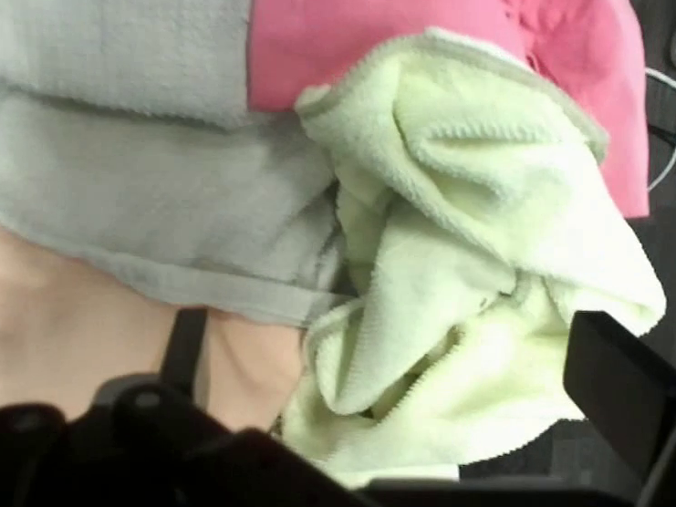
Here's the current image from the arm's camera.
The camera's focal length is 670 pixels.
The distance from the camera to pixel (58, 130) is 0.266 m.
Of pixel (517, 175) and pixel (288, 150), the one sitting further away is pixel (288, 150).
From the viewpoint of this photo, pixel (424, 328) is 0.255 m away.
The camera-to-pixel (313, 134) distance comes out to 0.257 m.
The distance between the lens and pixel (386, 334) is 0.257 m.
